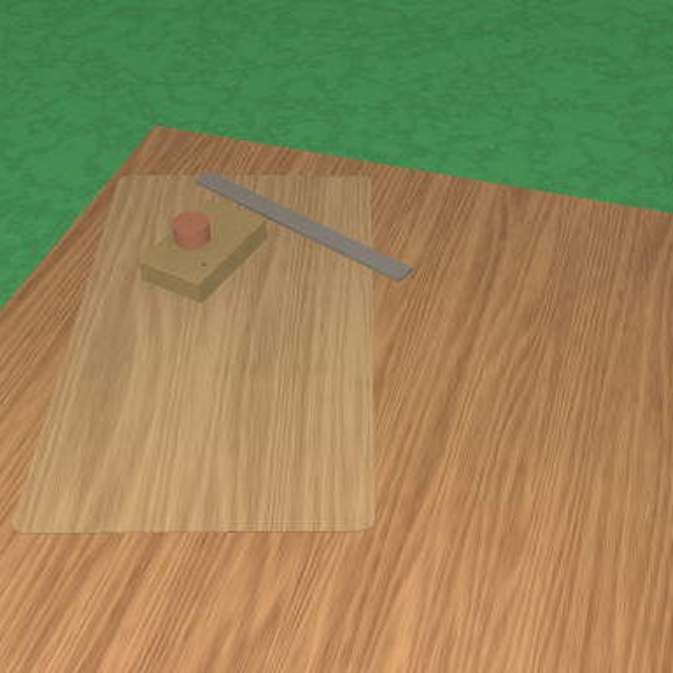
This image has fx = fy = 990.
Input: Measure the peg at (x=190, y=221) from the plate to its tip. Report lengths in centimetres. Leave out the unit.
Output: 2.1
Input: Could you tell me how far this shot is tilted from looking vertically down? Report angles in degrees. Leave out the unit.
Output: 46
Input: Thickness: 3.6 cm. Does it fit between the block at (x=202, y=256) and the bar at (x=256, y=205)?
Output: No.
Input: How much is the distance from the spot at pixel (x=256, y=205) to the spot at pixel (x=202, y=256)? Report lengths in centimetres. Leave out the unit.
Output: 12.2
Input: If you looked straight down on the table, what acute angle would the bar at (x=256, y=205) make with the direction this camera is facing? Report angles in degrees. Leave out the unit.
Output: 50
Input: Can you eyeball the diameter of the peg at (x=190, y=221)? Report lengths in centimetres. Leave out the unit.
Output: 3.6
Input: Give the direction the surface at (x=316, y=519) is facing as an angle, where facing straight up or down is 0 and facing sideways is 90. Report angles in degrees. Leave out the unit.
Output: 0
